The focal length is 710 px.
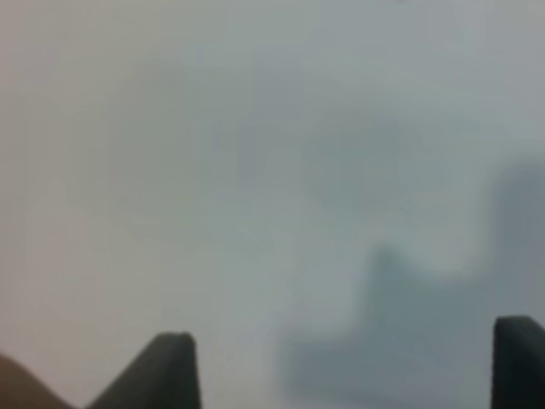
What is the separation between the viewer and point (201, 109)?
0.330 m

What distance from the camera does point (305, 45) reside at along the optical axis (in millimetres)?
336

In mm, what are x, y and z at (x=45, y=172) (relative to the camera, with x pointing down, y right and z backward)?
(-14, -100, -326)

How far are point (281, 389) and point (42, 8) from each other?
0.682ft

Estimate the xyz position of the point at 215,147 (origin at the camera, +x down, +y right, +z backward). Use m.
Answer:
(-0.026, -0.025, -0.325)

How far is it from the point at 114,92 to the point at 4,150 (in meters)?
0.054

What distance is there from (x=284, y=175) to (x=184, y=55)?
0.246 feet

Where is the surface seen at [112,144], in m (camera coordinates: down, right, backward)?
(-0.027, -0.072, -0.328)

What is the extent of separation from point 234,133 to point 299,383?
113mm

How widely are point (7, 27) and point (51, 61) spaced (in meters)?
0.028

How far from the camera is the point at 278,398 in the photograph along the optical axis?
0.298 meters

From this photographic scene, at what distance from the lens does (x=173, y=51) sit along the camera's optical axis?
1.108 feet

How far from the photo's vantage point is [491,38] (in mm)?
334

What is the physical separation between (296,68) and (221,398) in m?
0.150

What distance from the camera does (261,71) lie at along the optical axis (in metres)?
0.333

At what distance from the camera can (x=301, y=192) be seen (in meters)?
0.318

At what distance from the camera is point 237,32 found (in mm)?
339

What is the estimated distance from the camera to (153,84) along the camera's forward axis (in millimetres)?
334
